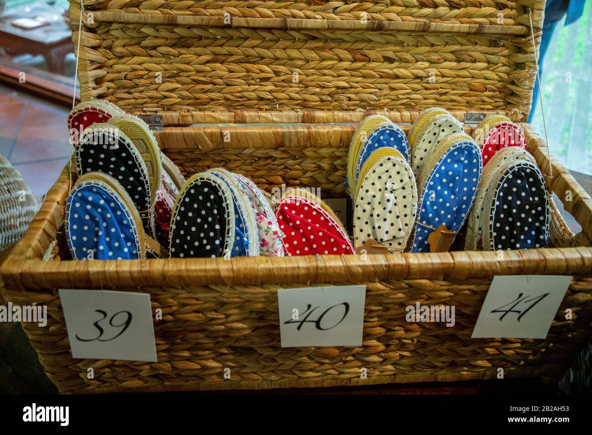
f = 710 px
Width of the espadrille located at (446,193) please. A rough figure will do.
8 cm
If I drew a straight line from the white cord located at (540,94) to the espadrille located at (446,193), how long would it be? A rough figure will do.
24 cm
